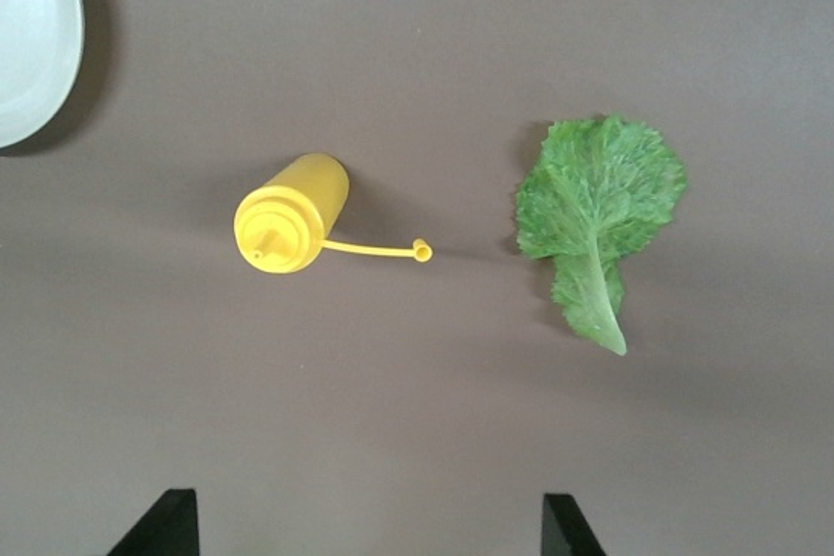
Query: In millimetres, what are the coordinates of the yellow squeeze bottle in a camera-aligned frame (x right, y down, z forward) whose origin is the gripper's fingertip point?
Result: (-54, -98, 133)
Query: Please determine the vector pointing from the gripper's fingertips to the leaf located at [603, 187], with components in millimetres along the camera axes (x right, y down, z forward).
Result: (145, -135, 253)
